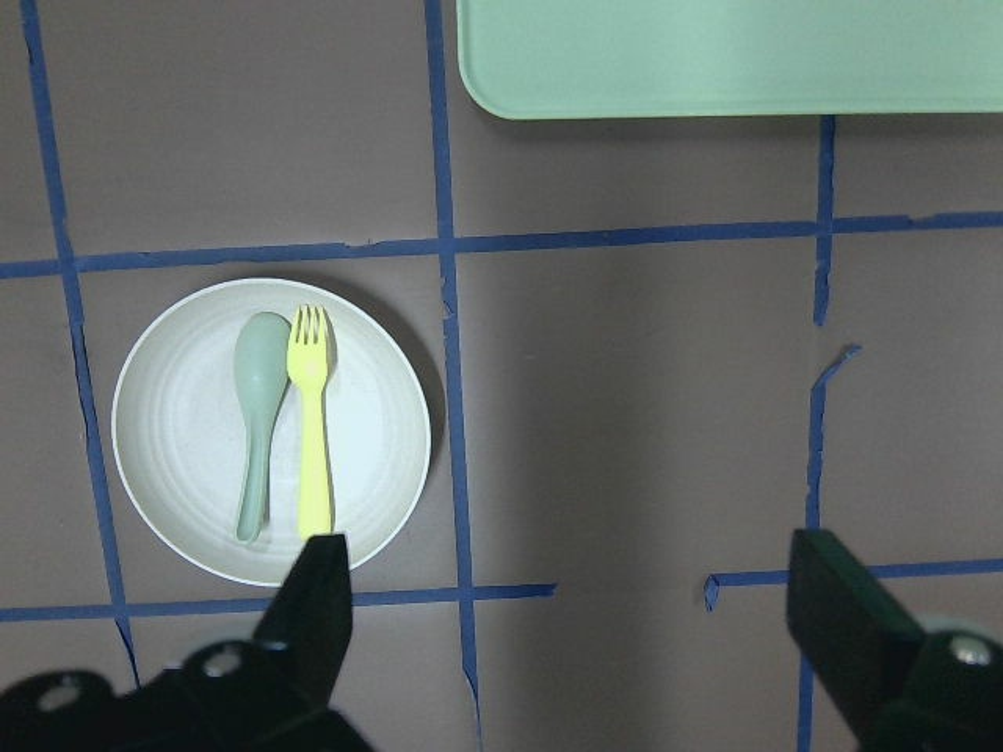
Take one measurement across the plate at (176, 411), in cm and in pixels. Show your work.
True span ≈ 20.3 cm
Edges: (116, 464), (423, 395)
Span in the image = sqrt((423 - 116)^2 + (464 - 395)^2) = 315 px
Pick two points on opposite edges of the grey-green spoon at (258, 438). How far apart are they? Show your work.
True span ≈ 15.1 cm
Edges: (255, 538), (262, 314)
Span in the image = sqrt((262 - 255)^2 + (538 - 314)^2) = 224 px
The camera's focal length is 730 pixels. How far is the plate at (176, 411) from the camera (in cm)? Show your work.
Depth = focal length * true span / span in the image = 730 * 20.3 / 315 = 47.0 cm
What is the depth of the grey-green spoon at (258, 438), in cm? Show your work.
Depth = focal length * true span / span in the image = 730 * 15.1 / 224 = 49.2 cm
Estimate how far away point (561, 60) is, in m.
0.443
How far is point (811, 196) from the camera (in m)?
0.462
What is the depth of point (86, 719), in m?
0.090
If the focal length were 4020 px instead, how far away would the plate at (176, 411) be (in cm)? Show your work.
Depth = focal length * true span / span in the image = 4020 * 20.3 / 315 = 259.1 cm
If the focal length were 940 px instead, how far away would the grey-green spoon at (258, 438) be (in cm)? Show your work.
Depth = focal length * true span / span in the image = 940 * 15.1 / 224 = 63.4 cm
